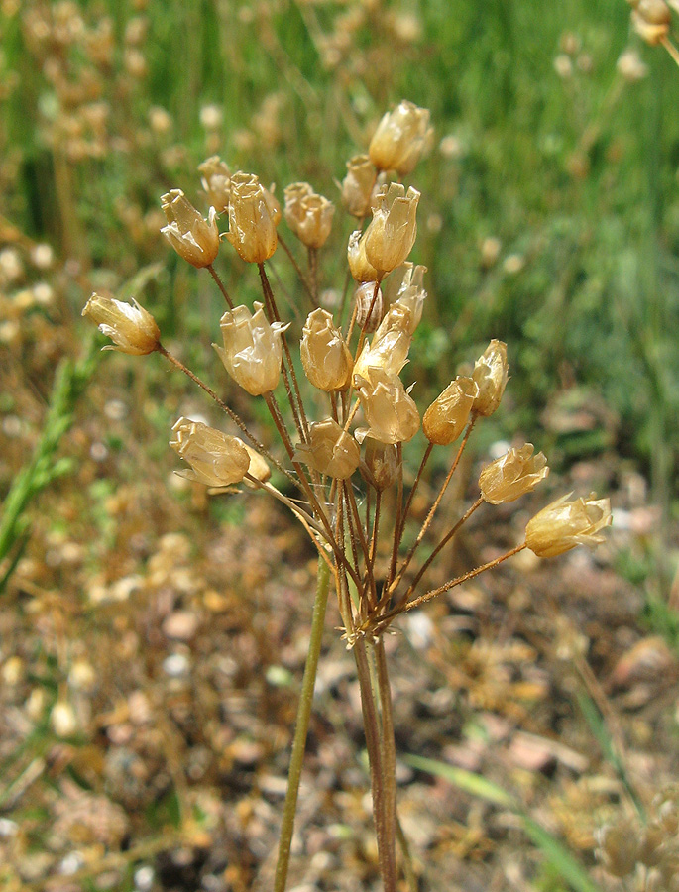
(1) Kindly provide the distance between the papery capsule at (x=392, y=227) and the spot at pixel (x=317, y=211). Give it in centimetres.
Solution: 1.4 centimetres
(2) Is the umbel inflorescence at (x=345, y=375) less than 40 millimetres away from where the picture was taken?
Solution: no
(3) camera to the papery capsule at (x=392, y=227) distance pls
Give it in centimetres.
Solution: Its depth is about 8.4 centimetres.
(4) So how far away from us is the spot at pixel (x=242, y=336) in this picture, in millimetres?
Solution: Depth: 83 millimetres.
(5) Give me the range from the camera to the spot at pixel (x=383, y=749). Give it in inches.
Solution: Estimated at 3.4 inches.
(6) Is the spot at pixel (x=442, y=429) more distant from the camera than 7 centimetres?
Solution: yes
